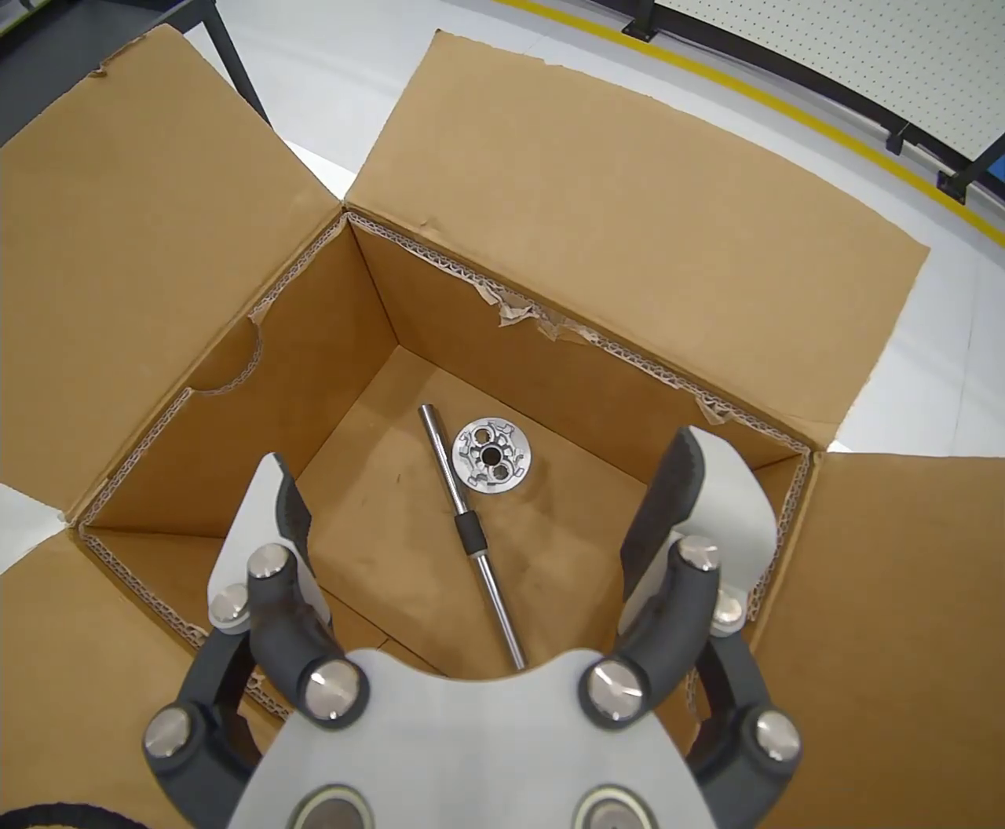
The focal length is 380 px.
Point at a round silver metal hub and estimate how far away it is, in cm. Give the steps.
Position in the image: (490, 456)
Opposite edges: (451, 455), (531, 455)
Size in the image = 531 − 451 = 80 px
Real size ≈ 5.9 cm
Depth = focal length × real size / size in the image = 380 × 5.9 / 80 = 28.0 cm
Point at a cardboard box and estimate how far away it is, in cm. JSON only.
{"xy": [200, 315], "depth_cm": 20.1}
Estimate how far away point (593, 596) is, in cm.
30.5
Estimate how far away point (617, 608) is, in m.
0.30
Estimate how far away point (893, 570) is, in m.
0.13
